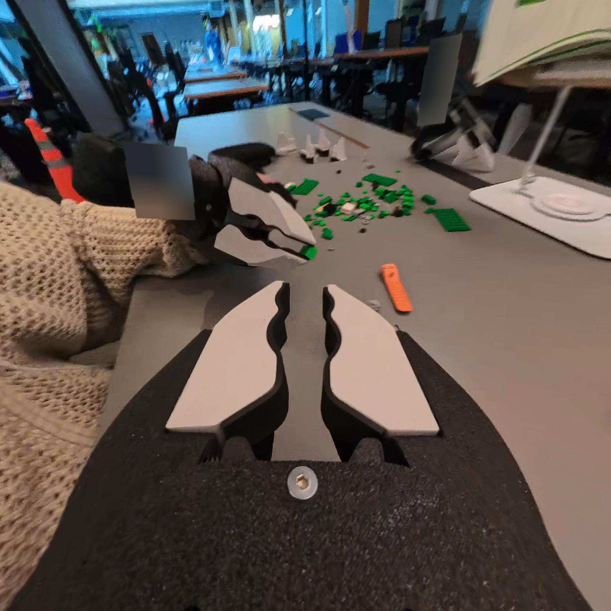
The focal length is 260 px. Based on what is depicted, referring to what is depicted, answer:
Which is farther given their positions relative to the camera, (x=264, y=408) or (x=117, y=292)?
(x=117, y=292)

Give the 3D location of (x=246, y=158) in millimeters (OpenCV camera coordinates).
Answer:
(-162, -401, 700)

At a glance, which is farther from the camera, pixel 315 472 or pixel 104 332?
pixel 104 332

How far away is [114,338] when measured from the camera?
396 millimetres

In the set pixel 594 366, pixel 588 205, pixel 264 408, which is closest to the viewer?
pixel 264 408

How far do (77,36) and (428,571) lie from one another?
101.7 centimetres

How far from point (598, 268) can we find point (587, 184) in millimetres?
273

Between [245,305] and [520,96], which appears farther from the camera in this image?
[520,96]

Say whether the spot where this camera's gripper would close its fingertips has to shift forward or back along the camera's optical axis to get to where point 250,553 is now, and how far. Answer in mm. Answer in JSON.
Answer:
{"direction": "back", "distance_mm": 102}

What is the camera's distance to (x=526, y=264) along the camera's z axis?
30.9 cm

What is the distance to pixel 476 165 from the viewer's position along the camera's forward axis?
1.756 feet

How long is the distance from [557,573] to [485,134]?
694mm

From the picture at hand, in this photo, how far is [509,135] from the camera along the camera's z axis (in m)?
1.94

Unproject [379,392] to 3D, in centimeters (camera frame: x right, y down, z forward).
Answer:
(2.1, 2.4, 7.1)

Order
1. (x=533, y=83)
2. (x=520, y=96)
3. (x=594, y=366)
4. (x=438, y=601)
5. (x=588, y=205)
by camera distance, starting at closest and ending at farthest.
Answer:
(x=438, y=601)
(x=594, y=366)
(x=533, y=83)
(x=588, y=205)
(x=520, y=96)

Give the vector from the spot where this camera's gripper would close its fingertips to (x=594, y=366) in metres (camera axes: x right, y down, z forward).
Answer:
(0.240, 0.060, 0.070)

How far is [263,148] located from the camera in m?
0.71

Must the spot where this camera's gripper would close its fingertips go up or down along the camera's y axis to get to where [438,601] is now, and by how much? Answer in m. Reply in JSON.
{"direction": "down", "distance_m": 0.052}

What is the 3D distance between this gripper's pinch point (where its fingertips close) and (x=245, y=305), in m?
0.04

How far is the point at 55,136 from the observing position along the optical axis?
2.57 m

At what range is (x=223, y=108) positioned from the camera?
2.42 meters

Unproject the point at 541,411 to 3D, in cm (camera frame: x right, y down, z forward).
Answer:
(17.6, 7.9, 19.2)

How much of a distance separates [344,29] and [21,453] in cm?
665.1

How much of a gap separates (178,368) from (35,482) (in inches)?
10.28

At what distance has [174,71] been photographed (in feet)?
11.08

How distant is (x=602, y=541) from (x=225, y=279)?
368mm

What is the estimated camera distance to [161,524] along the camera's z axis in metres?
0.04
